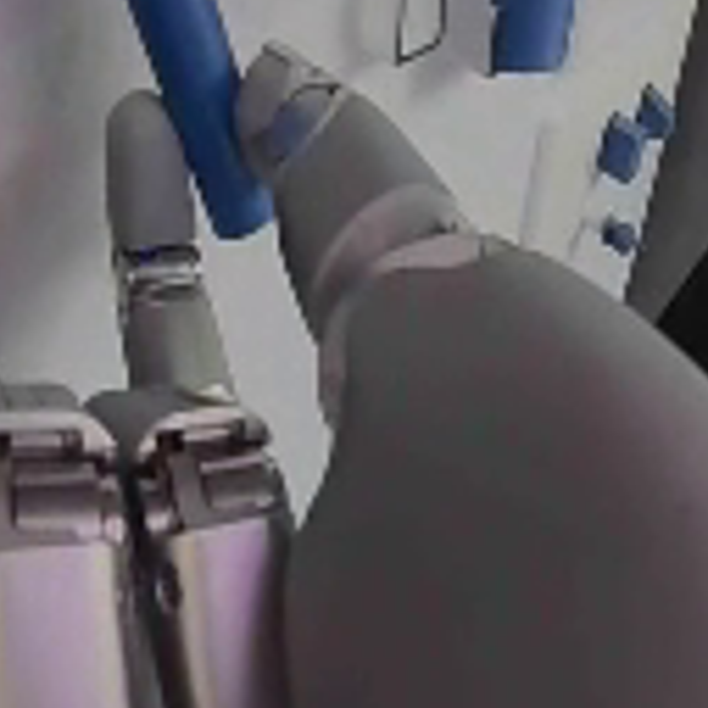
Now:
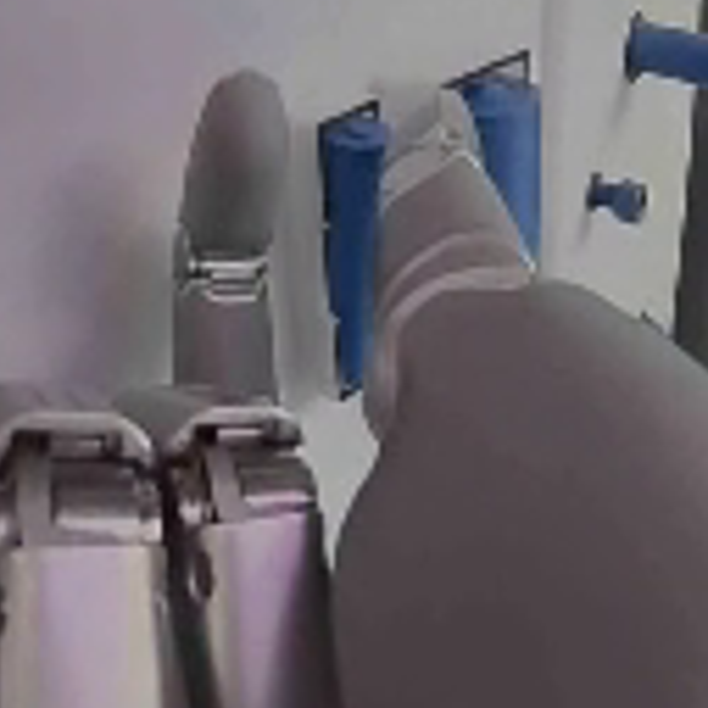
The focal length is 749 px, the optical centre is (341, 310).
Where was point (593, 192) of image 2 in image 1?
out of view
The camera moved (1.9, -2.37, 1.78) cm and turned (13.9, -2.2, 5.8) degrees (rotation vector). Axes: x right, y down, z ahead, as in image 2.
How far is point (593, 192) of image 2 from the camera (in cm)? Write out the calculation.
In image 1: out of view, so can't triangulate
Estimated depth: about 26.5 cm
